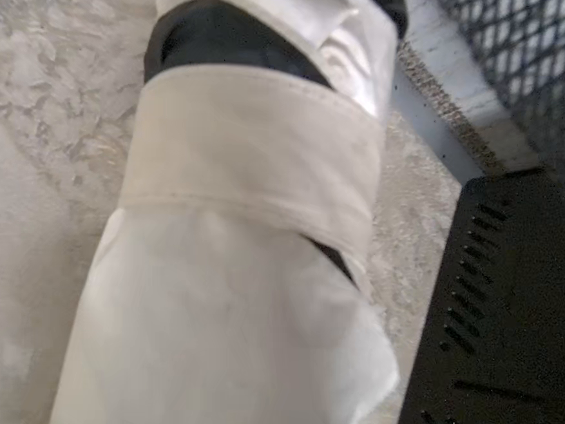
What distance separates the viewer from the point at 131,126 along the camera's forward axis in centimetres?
11.4

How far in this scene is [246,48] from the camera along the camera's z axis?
0.086 meters

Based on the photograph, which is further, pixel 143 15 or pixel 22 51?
pixel 143 15

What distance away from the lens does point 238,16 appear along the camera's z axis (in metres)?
0.088

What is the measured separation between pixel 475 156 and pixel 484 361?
8.4 centimetres

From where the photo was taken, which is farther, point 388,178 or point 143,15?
point 388,178

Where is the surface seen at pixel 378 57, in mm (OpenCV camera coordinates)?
(18, -30, 100)

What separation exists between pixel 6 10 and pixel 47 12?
0.034 feet

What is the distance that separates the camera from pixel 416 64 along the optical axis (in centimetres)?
19.3

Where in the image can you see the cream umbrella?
(236, 267)

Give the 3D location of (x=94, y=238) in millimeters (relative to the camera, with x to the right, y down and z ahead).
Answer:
(-48, 6, 104)

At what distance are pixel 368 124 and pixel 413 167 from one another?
0.101m

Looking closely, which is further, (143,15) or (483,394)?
(483,394)

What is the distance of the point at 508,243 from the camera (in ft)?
0.617

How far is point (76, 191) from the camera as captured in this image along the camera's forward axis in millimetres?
102

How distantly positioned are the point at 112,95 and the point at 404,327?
0.423ft

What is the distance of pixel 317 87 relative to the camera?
88 millimetres

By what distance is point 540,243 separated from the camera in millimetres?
179
